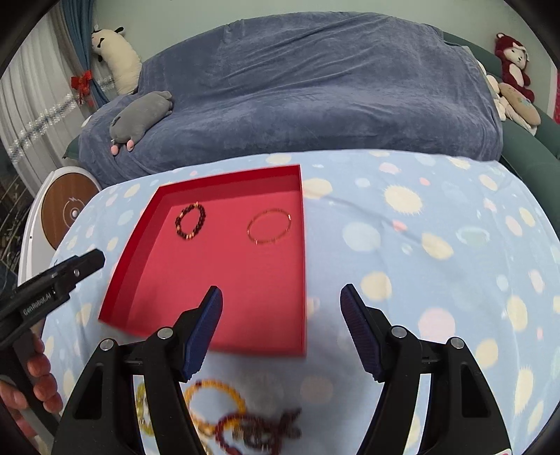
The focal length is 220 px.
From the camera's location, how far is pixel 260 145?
77.9 centimetres

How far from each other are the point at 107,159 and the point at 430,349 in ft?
4.373

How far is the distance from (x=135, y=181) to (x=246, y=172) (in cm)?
39.5

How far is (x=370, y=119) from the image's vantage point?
2.214 ft

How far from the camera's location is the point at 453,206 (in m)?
0.261

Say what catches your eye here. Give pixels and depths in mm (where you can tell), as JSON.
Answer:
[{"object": "thin gold bangle", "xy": [270, 226]}, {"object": "red tray", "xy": [140, 228], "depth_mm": 277}, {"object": "dark bead bracelet", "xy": [190, 221]}]

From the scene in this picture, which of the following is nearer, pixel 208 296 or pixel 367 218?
pixel 208 296

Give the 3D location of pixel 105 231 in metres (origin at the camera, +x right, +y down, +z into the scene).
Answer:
(-0.389, -0.009, 0.364)

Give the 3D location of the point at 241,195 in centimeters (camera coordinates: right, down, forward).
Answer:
(-6.3, -6.4, 33.7)

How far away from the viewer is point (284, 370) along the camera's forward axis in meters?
0.174

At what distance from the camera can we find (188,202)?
349mm

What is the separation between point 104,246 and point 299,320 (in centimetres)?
40.2

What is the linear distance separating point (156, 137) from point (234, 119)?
1.347ft

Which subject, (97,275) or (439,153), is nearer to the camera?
(97,275)

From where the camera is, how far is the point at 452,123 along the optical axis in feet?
1.978

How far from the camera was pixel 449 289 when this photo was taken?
0.187 metres

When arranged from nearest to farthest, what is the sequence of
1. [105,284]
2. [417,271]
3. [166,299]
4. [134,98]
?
[417,271]
[166,299]
[105,284]
[134,98]

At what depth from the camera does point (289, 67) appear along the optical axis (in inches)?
33.95
